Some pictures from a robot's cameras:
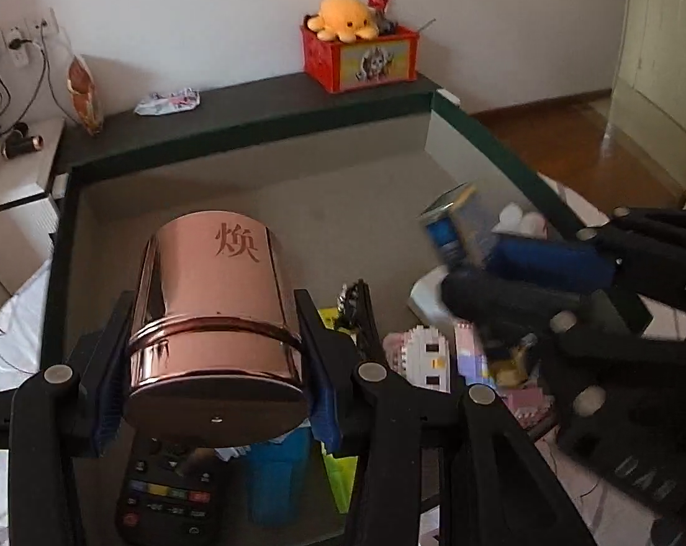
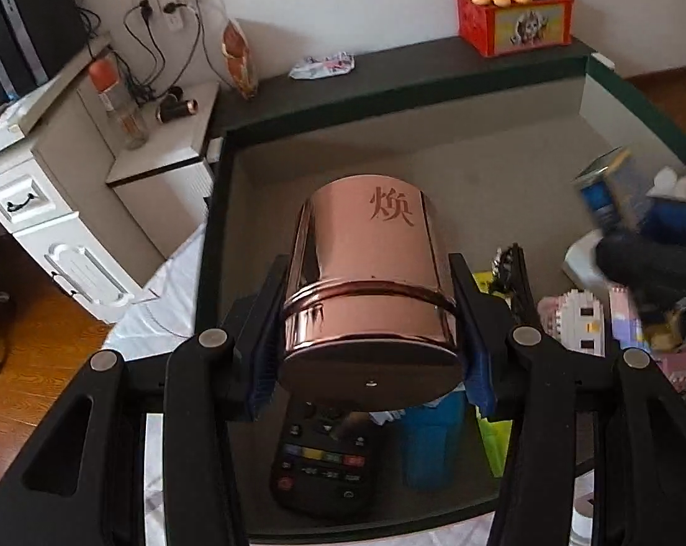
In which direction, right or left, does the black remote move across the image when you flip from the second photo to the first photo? left
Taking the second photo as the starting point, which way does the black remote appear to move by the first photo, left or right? left
